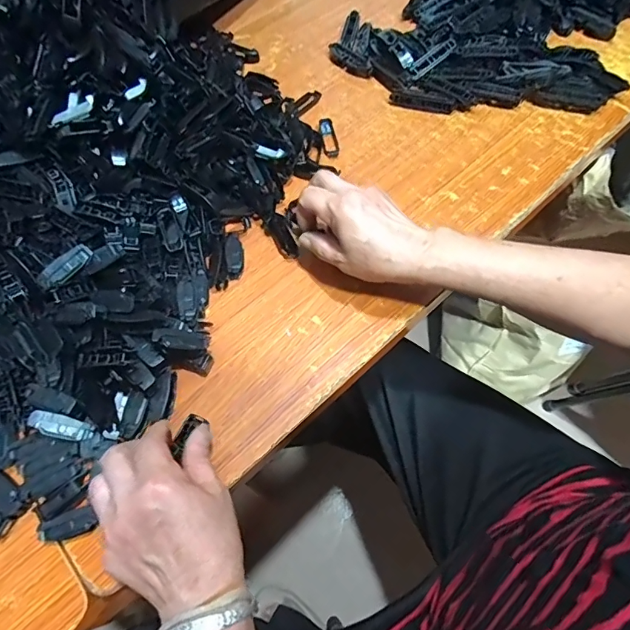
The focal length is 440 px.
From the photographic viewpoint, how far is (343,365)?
0.402 m

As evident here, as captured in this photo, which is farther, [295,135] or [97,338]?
[295,135]

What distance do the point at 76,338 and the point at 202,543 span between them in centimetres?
20.4

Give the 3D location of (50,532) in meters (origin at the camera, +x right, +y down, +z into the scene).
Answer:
(-0.200, 0.164, 0.329)

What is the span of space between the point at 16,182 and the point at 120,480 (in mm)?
318

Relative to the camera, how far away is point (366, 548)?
844mm

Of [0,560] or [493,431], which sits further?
[493,431]

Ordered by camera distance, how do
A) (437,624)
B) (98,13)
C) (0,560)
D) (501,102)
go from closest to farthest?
1. (0,560)
2. (437,624)
3. (98,13)
4. (501,102)

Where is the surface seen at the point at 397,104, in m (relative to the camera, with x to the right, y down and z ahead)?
(0.105, -0.267, 0.552)

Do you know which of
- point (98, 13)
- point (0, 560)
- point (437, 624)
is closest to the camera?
point (0, 560)

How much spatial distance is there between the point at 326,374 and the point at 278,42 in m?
0.504

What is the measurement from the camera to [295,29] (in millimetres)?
642

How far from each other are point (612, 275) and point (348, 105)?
0.384 m

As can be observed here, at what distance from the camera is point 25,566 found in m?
0.339

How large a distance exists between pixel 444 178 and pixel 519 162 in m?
0.089

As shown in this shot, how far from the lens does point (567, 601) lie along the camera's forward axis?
252 mm

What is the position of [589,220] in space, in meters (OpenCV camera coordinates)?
(0.350, -0.121, 0.556)

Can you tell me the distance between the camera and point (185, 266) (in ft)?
1.418

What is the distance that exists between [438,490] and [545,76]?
50.0 cm

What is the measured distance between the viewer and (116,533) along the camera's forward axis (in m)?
0.285

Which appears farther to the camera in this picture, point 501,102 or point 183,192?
point 501,102

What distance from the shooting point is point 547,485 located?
0.423 metres

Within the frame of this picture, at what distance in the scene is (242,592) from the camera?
28.0 cm
